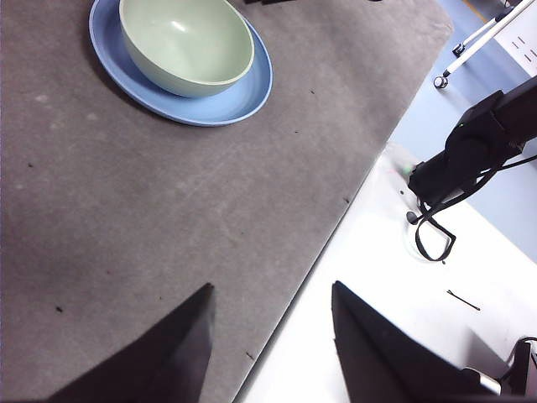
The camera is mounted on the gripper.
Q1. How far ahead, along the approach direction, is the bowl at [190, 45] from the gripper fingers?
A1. Approx. 38.6 cm.

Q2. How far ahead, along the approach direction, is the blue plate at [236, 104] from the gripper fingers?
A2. Approx. 34.9 cm.

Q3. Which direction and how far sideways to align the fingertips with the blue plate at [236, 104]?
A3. Probably 4.6 cm left.

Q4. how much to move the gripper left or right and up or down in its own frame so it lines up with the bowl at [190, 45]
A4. Go 10.1 cm left and 8.6 cm up.

